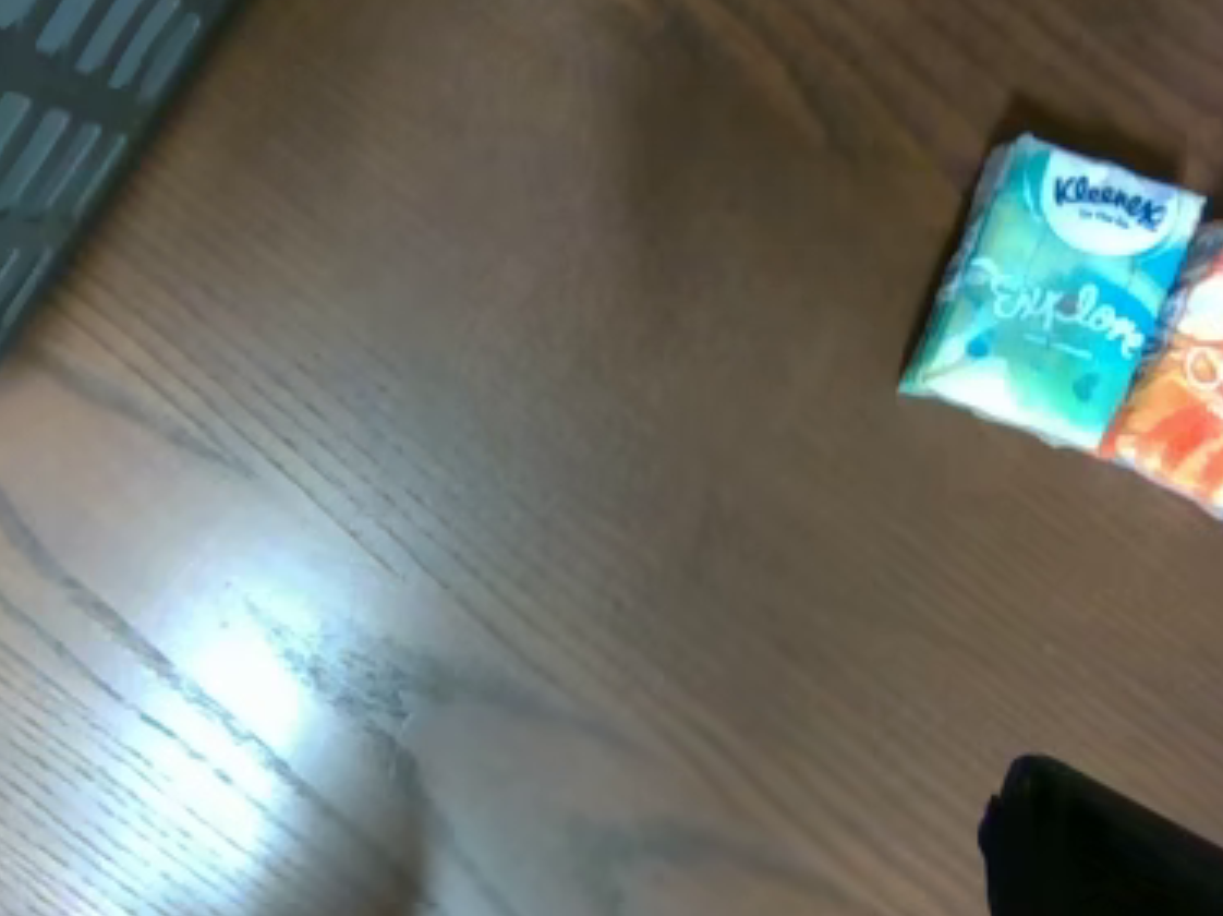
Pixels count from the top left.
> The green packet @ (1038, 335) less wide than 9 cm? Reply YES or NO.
YES
